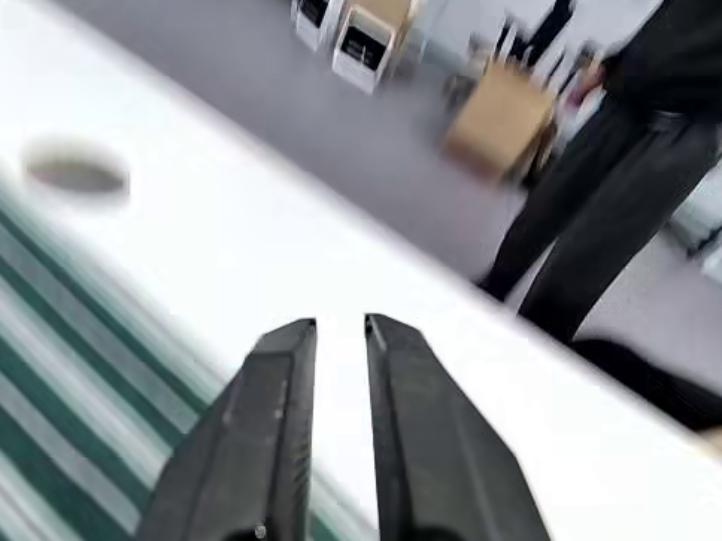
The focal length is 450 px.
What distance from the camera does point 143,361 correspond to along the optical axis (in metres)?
0.199

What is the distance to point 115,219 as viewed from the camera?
246 millimetres

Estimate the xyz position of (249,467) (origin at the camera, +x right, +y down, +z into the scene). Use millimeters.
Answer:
(-15, 26, 60)

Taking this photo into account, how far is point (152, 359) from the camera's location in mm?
201

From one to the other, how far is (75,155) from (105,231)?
0.062 meters

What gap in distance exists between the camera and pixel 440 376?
73 mm

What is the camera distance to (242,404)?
6.8 centimetres

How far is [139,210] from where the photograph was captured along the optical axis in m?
0.258

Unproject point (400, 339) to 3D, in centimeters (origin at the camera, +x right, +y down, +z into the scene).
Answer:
(0.7, 1.3, 8.2)

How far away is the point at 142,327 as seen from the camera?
210mm

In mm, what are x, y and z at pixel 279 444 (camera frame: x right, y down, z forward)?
(-11, 24, 62)

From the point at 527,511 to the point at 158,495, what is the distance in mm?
47

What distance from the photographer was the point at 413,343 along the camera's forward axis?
0.267ft

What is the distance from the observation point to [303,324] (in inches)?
3.49

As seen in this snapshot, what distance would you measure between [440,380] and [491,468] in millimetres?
15
